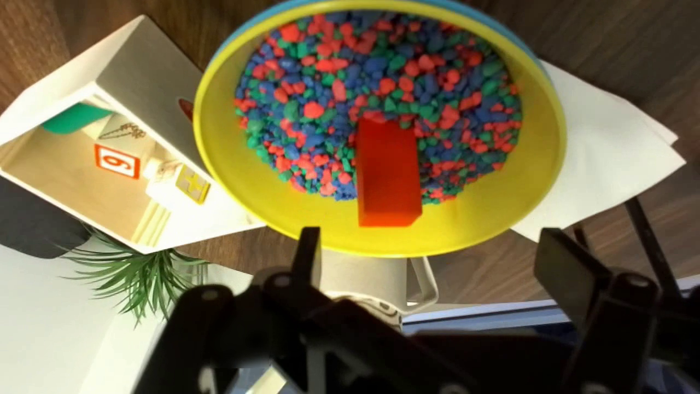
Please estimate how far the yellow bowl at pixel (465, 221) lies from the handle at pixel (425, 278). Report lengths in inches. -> It's about 3.6 in.
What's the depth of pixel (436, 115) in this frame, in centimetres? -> Maybe 19.2 cm.
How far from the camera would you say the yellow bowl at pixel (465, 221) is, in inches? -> Estimated at 9.8 in.
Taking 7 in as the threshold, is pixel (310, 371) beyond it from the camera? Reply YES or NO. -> NO
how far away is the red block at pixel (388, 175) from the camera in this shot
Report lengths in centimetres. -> That's 20.4 cm.
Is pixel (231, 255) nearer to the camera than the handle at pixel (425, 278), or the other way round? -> Closer: the handle at pixel (425, 278)
